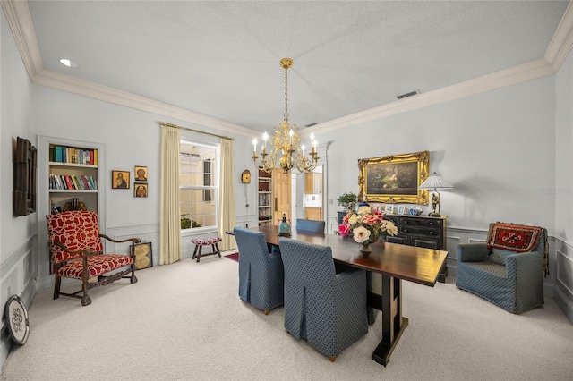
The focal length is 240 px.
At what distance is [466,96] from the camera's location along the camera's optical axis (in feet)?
11.8

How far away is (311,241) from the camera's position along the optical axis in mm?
2754

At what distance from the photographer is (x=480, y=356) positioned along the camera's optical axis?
1926 mm

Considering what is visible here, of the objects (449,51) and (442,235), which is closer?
(449,51)

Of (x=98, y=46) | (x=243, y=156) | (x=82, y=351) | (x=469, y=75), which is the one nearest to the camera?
(x=82, y=351)

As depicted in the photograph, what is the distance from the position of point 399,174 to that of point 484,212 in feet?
4.37

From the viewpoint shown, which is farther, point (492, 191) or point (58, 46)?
point (492, 191)

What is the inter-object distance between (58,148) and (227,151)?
278cm

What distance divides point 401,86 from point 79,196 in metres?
5.29

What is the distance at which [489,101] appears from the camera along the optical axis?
3416 millimetres

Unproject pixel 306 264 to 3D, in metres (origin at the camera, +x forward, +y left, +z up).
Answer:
(1.96, -0.17, -0.62)

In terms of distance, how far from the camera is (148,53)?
2.76 meters

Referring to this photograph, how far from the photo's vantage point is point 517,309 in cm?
254

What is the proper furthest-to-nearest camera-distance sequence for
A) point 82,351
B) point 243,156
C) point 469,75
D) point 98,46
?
point 243,156 → point 469,75 → point 98,46 → point 82,351

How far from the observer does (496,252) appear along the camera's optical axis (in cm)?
311

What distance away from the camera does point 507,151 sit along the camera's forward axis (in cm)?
329

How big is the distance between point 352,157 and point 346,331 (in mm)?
3712

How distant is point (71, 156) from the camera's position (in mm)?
3455

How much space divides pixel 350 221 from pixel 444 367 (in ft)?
4.28

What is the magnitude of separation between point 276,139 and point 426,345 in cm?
261

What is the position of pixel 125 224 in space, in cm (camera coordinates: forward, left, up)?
(395, 270, -56)

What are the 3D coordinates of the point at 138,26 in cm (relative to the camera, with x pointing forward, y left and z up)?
(232, 146, 162)
